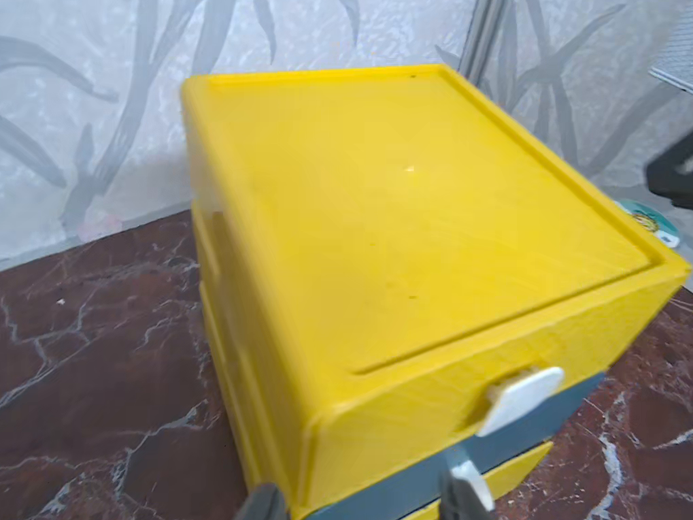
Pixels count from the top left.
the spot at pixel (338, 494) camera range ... 18.1 centimeters
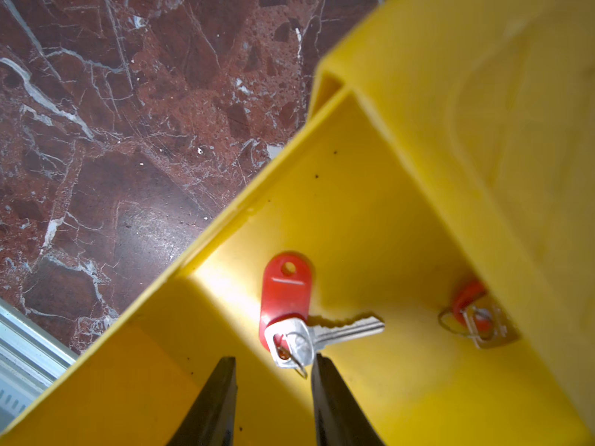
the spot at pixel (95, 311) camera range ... 27.9 centimeters
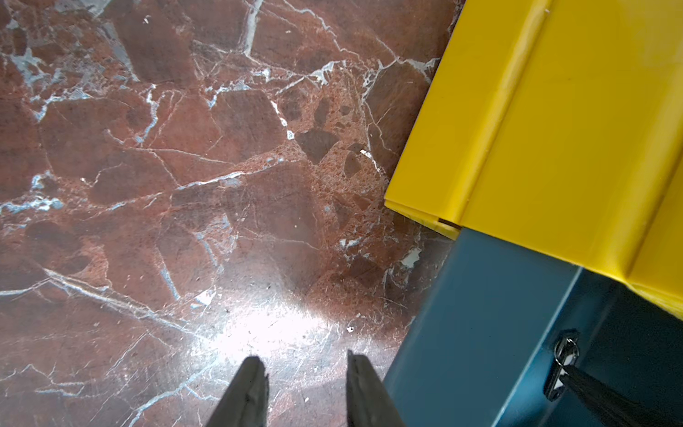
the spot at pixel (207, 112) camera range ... 18.2 centimeters
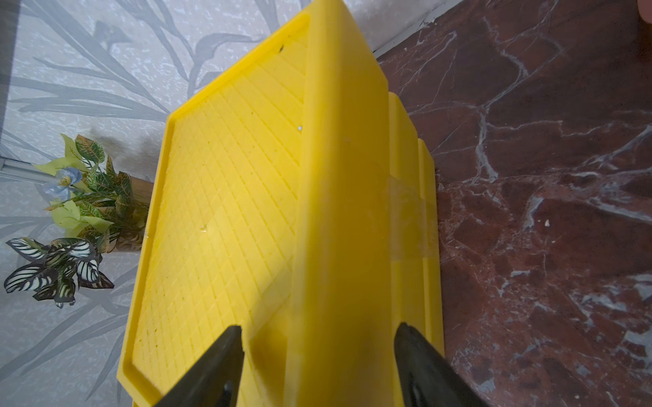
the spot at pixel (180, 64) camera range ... 38.6 centimeters
